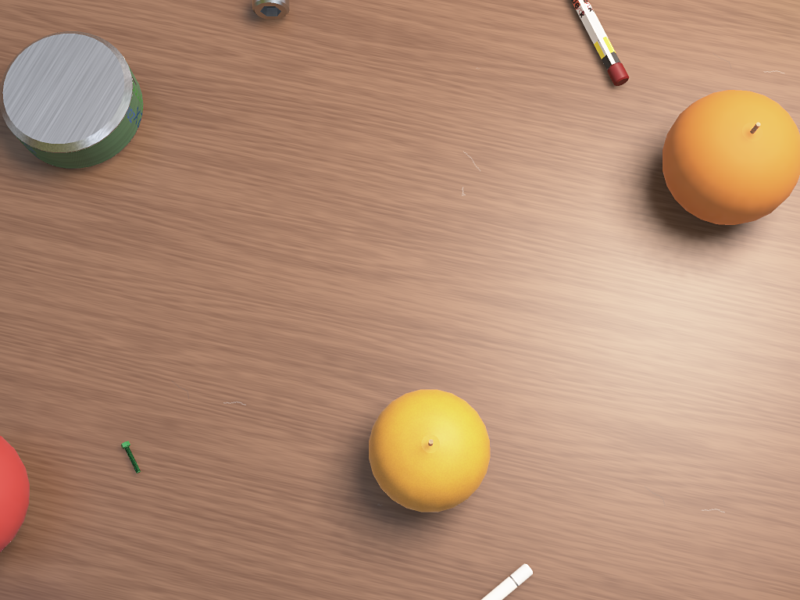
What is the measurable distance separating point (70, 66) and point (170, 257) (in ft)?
0.450

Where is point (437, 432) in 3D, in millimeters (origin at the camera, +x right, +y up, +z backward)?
(20, -72, -534)

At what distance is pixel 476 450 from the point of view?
54.0 centimetres

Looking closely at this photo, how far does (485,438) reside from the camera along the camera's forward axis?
1.804ft

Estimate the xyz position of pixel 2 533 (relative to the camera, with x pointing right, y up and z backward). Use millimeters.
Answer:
(-218, -129, -537)

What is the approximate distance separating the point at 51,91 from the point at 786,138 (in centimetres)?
45.0

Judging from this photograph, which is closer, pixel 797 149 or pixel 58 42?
pixel 797 149

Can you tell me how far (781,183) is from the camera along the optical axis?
0.571 metres

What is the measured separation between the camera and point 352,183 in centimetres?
64.0

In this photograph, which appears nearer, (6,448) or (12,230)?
(6,448)

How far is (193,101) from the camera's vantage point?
25.80 inches

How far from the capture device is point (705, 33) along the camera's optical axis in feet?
2.186

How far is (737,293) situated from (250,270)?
0.309m

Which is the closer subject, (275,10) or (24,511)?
(24,511)

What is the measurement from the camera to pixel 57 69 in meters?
0.623

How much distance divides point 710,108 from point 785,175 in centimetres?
5.8

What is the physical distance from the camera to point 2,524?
0.534 metres
